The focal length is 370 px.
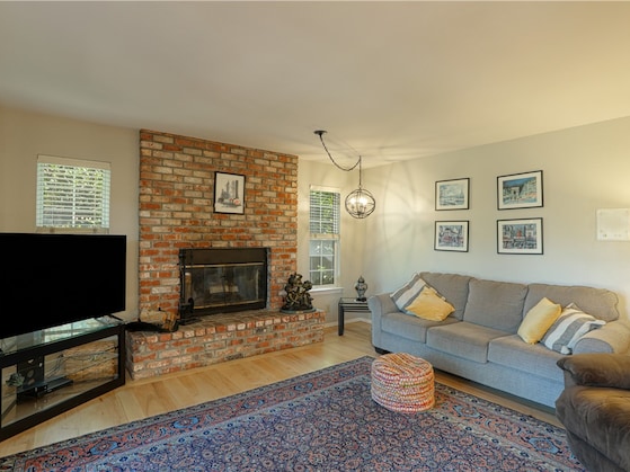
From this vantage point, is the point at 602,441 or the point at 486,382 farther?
the point at 486,382

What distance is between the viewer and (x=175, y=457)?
7.57 ft

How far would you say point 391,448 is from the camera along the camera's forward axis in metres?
2.37

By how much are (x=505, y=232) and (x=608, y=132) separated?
1327mm

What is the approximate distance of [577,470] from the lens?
2.10 meters

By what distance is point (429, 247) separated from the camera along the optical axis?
4903mm

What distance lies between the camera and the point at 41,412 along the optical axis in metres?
2.77

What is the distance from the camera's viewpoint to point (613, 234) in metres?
3.26

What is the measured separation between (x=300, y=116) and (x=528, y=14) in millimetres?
1998

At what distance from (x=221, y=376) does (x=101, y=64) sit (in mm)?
2779

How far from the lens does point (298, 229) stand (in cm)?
530

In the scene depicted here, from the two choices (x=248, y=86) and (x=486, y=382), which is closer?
(x=248, y=86)

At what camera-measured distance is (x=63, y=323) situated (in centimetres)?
309

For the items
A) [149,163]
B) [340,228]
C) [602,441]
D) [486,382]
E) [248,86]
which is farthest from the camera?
[340,228]

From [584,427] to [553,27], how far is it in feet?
7.02

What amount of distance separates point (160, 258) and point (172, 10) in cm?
279

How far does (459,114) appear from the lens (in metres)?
3.21

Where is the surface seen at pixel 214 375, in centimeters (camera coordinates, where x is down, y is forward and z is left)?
(137, 365, 98)

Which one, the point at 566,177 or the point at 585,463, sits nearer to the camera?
the point at 585,463

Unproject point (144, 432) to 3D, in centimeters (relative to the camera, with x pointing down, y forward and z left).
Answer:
(136, 260, 118)

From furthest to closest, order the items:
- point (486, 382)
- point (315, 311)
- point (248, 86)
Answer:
point (315, 311) → point (486, 382) → point (248, 86)

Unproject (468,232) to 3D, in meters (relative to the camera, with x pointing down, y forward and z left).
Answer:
(-0.04, 4.44, -1.89)

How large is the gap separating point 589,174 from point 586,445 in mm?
2523
